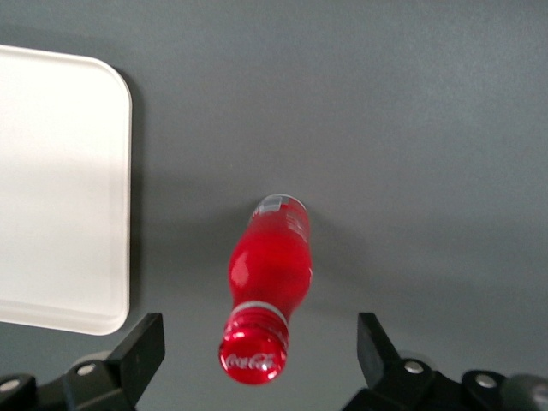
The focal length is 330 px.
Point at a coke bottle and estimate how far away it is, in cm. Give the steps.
Position in the image: (269, 265)
Edges: (229, 285), (306, 294)
Span in the image = √((306 - 229)² + (294 - 285)²) = 78 px
True span ≈ 4.4 cm
Distance from the camera = focal length × true span / span in the image = 330 × 4.4 / 78 = 18.6 cm
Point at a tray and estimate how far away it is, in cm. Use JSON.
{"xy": [59, 189], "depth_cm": 31.2}
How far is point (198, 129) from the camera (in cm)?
29.5
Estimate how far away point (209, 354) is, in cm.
35.2
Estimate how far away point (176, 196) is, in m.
0.311
